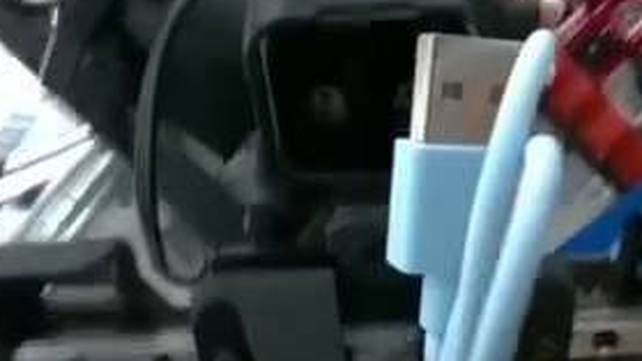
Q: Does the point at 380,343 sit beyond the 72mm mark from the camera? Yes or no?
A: yes
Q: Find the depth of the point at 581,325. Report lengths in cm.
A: approx. 16.6cm
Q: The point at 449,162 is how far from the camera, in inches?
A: approx. 3.5in
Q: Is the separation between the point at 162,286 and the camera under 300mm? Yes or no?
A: yes
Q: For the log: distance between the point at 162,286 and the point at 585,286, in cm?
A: approx. 10.6cm
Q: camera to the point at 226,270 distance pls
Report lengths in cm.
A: approx. 16.4cm
